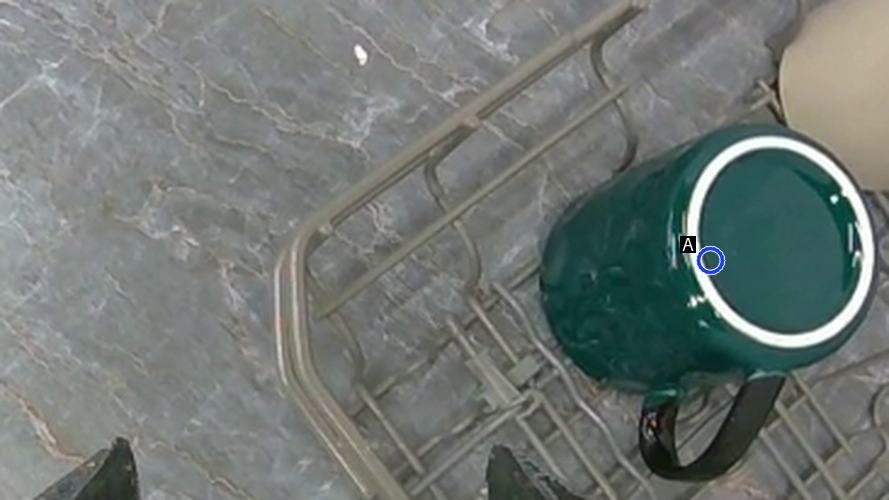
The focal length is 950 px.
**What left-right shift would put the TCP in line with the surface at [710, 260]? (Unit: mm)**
124 right

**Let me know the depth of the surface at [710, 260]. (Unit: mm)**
296

